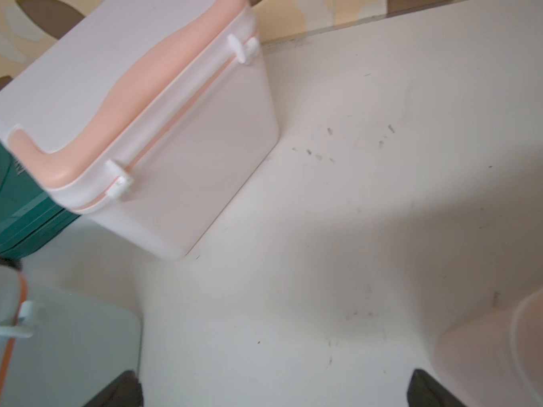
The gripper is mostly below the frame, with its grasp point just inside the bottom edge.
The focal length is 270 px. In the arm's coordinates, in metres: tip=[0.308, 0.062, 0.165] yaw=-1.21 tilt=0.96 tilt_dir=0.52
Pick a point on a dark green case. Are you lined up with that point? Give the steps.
Dark green case: pixel (16, 216)
Going straight down, the gripper lands at: (310, 385)
Offset right in the image ~ -0.336 m
Offset up in the image ~ 0.164 m
Image right, in the arm's axes = (cos(yaw), sin(yaw)) = (cos(-1.21), sin(-1.21)) = (0.353, -0.936)
Image up, in the arm's axes = (-sin(yaw), cos(yaw)) = (0.936, 0.353)
Move = offset right * image right + offset up * image up = -0.336 * (0.353, -0.936) + 0.164 * (0.936, 0.353) = (0.035, 0.372) m
Goal = tip + move = (0.308, 0.062) + (0.035, 0.372) = (0.343, 0.434) m
Length of the move = sqrt(0.035**2 + 0.372**2) = 0.374 m
Lined up (within 0.02 m)? 0.374 >= 0.02, so no
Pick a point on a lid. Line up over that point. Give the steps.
Lid: pixel (80, 93)
Going straight down, the gripper lands at: (310, 385)
Offset right in the image ~ -0.154 m
Offset up in the image ~ 0.189 m
Image right, in the arm's axes = (cos(yaw), sin(yaw)) = (cos(-1.21), sin(-1.21)) = (0.353, -0.936)
Image up, in the arm's axes = (-sin(yaw), cos(yaw)) = (0.936, 0.353)
Move = offset right * image right + offset up * image up = -0.154 * (0.353, -0.936) + 0.189 * (0.936, 0.353) = (0.123, 0.211) m
Goal = tip + move = (0.308, 0.062) + (0.123, 0.211) = (0.431, 0.273) m
Length of the move = sqrt(0.123**2 + 0.211**2) = 0.244 m
Lined up to begin with (within 0.02 m)? 0.244 >= 0.02, so no
